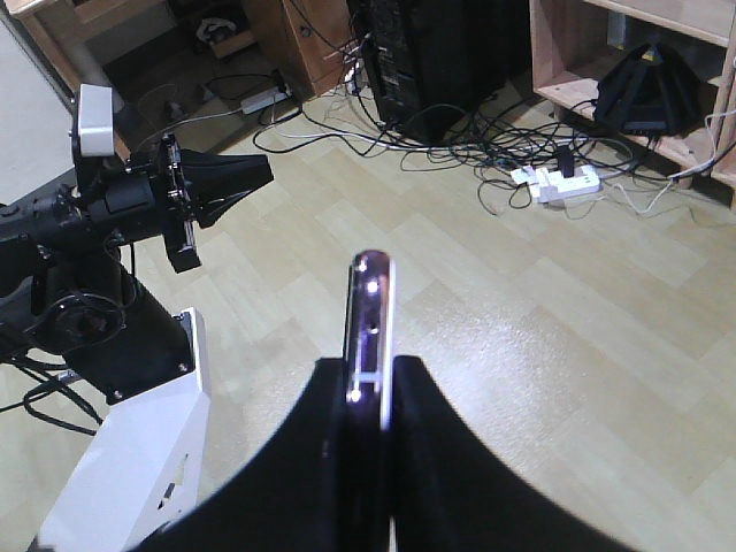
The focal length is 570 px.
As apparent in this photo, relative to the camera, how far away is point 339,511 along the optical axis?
0.065 metres

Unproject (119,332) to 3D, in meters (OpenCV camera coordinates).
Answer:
(-0.198, 0.061, 0.454)

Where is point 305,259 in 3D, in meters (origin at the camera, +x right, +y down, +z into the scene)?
(-0.188, 0.010, 1.688)

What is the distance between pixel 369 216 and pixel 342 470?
65.86 inches

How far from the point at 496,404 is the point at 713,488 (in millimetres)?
417

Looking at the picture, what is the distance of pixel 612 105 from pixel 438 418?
1.627 metres

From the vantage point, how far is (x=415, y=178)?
1800 millimetres

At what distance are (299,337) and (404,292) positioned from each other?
30.4cm

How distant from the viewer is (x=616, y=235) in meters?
1.465

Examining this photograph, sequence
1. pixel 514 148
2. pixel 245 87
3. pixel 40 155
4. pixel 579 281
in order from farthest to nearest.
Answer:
pixel 245 87, pixel 40 155, pixel 514 148, pixel 579 281

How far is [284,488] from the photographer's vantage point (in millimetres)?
70

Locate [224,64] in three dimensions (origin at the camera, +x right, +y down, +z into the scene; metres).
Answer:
(-0.656, -0.873, 2.606)

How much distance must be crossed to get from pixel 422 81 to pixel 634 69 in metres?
0.570

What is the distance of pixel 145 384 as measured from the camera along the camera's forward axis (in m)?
0.498

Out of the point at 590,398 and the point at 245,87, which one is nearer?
the point at 590,398

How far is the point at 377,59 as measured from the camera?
177.9 cm

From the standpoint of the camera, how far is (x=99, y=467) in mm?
510

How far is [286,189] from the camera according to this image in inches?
75.84

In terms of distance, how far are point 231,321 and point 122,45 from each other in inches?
66.96

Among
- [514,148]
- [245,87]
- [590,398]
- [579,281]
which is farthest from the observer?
[245,87]

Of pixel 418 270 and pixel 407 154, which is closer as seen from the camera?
pixel 418 270

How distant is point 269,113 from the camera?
7.427 ft

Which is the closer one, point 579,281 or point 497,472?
point 497,472
